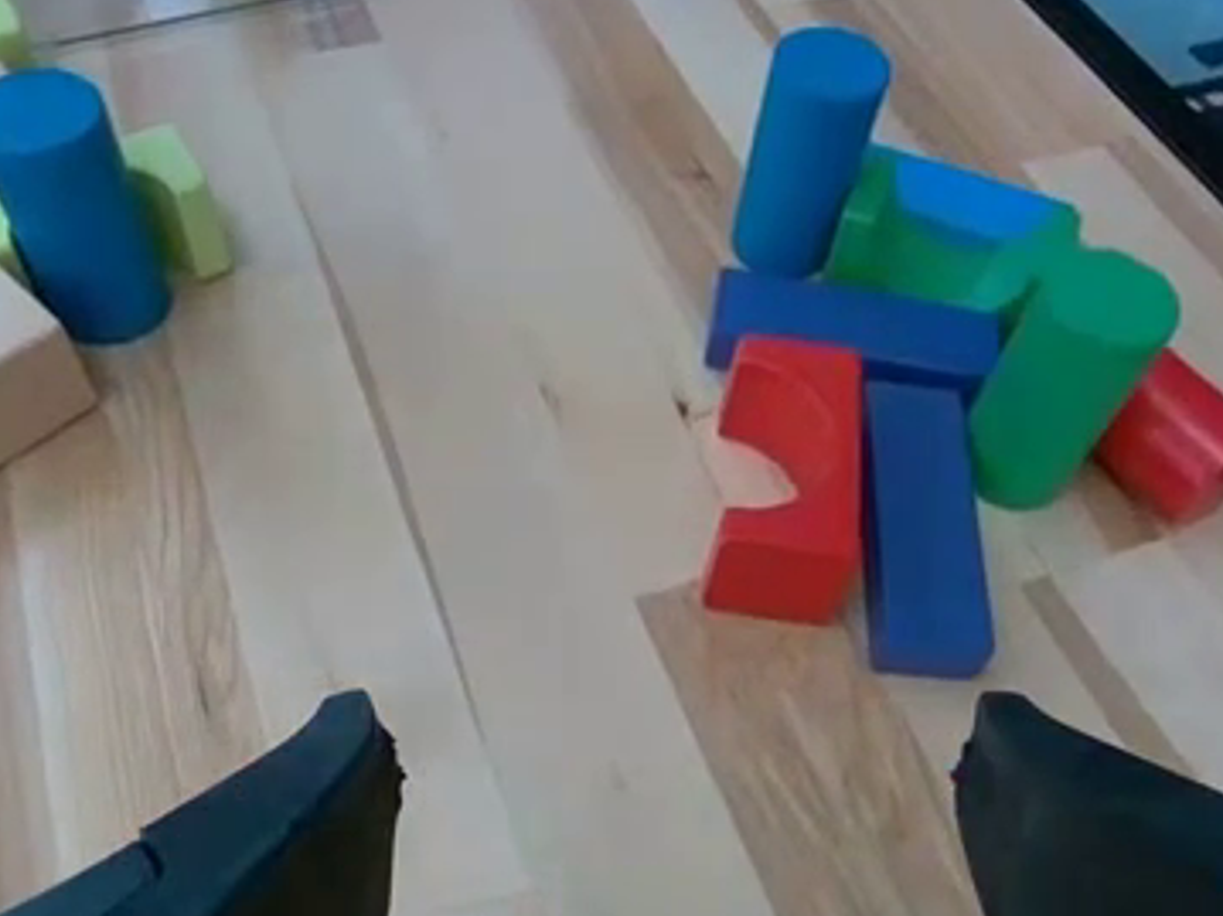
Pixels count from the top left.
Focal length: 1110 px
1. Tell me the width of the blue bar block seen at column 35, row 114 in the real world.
Roughly 2.8 centimetres
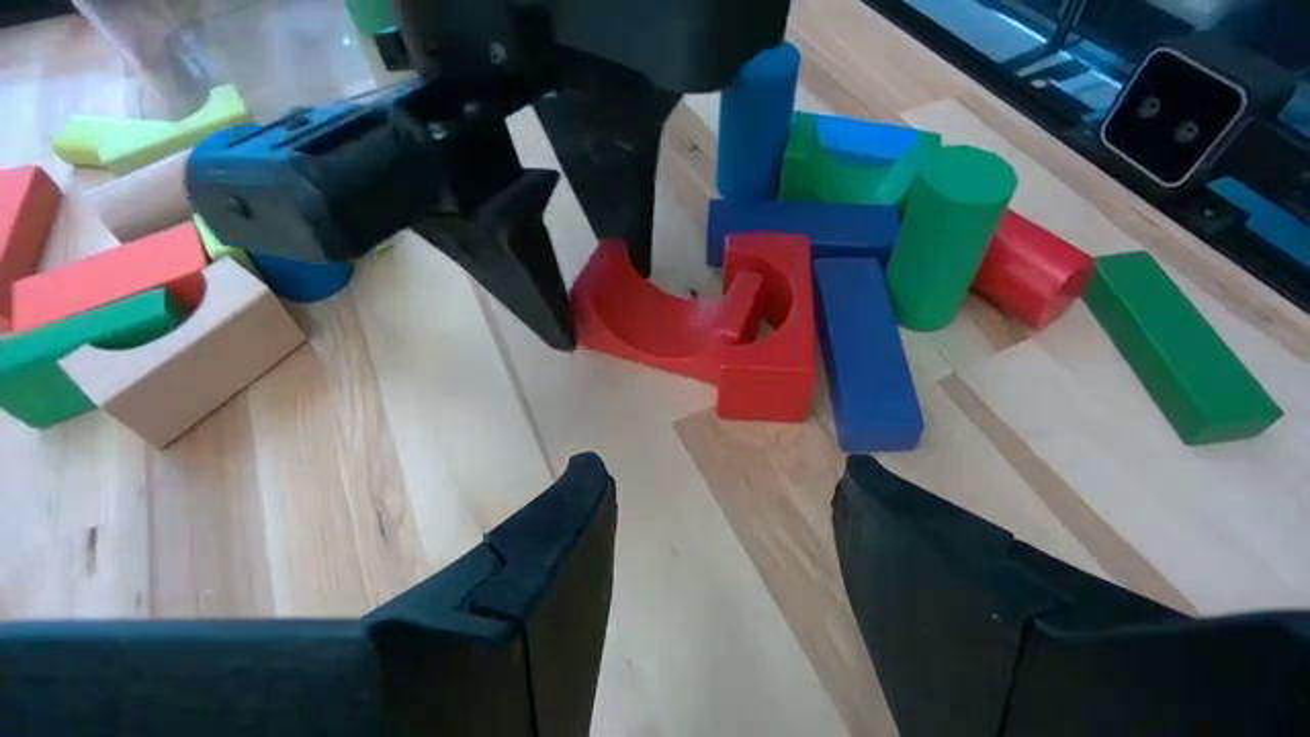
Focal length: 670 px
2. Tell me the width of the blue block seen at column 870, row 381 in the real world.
Roughly 2.6 centimetres
